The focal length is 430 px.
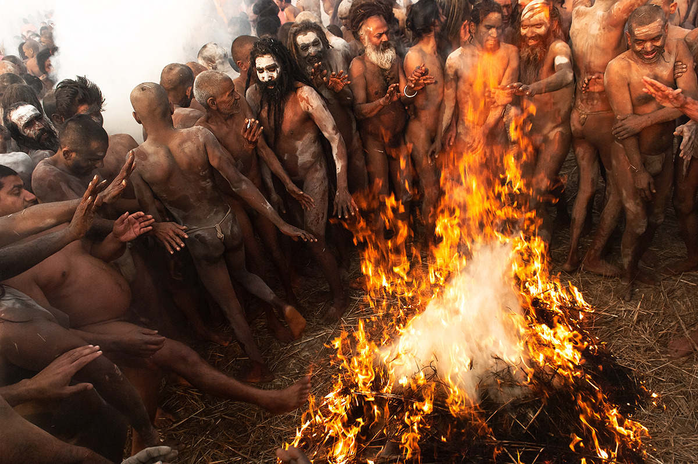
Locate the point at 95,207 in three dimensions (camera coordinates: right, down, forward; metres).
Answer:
(-1.80, -0.17, 3.08)

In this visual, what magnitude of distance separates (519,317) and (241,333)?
249 cm

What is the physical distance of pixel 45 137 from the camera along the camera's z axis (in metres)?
4.98

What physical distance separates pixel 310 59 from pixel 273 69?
51cm

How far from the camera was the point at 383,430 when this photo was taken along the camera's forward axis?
3.01 m

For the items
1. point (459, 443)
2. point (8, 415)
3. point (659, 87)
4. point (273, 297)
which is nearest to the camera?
point (8, 415)

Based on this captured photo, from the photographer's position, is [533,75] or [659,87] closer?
[659,87]

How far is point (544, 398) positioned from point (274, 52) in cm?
380

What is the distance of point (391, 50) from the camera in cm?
471

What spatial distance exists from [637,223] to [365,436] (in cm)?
321

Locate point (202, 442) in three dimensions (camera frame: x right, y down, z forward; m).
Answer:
(-1.23, 1.77, 3.67)

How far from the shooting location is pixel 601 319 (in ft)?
13.4

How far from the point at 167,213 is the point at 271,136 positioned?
132cm

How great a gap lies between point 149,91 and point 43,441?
2579mm

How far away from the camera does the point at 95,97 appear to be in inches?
194

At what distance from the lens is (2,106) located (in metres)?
5.45

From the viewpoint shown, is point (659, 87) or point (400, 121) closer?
point (659, 87)

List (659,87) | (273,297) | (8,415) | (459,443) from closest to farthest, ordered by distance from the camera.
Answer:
(8,415) < (459,443) < (659,87) < (273,297)

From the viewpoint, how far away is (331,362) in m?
4.11

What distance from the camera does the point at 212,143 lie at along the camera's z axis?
3.81m

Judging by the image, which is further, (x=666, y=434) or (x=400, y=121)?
(x=400, y=121)

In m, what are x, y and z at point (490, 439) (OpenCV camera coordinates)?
(0.89, 1.30, 2.73)

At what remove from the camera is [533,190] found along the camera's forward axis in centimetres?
478
